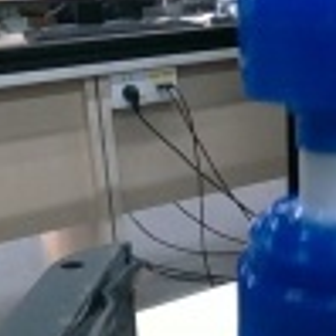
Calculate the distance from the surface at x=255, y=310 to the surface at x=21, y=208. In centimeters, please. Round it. 167
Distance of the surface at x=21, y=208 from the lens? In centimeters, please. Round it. 175
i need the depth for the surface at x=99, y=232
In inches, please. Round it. 72
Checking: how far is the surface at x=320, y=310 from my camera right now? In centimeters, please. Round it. 11
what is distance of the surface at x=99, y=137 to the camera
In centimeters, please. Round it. 175
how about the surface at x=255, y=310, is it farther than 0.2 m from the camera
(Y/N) N
